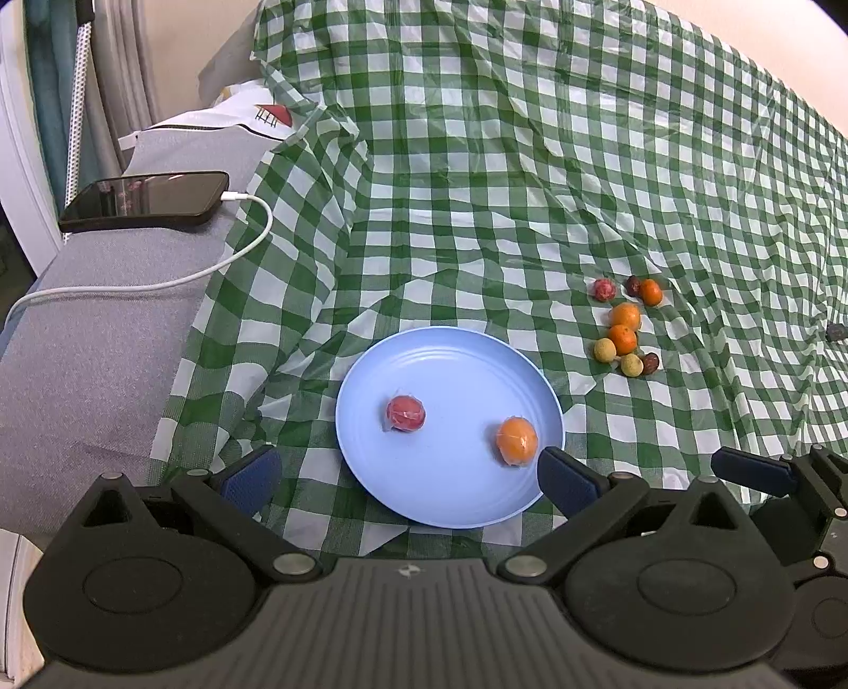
In centimeters, what is the displacement from the camera's optical center to the black phone? Use the axes x right, y up, z backward.

-22.5, 12.8, -25.7

